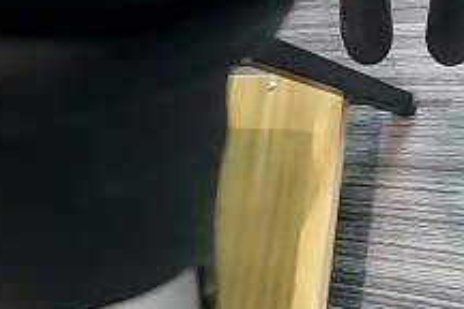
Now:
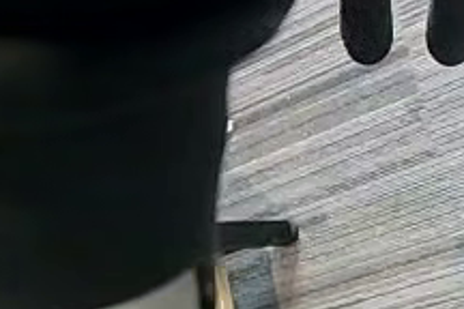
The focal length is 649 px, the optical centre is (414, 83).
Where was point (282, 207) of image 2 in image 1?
[410, 79]
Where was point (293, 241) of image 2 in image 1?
[409, 114]
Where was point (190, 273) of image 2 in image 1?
on the gripper
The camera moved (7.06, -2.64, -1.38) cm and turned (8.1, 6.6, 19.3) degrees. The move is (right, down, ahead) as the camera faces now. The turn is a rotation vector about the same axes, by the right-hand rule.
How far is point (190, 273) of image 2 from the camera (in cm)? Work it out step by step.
In image 1: it moves with the camera, so can't triangulate
Depth ≈ 5.9 cm
